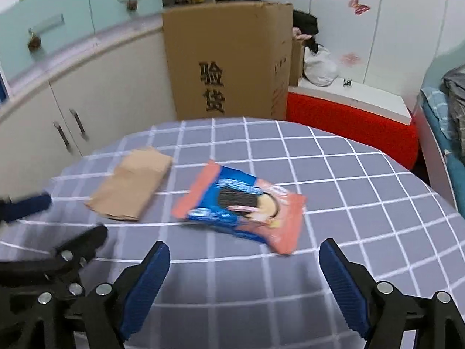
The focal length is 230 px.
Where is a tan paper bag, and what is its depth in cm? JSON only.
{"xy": [123, 196], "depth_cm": 18.4}
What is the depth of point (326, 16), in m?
0.993
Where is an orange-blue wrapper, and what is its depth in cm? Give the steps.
Pixel: (225, 198)
Edge pixels: (190, 187), (301, 226)
Span in pixels = √((301 − 190)² + (226 − 187)²) = 118 px
Physical span ≈ 9.2 cm
Distance from the camera = focal length × physical span ÷ span in pixels = 230 × 9.2 ÷ 118 = 17.9 cm
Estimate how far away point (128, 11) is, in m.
0.631
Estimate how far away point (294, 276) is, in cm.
14.5
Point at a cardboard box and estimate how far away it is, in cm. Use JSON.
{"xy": [297, 56], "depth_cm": 99.7}
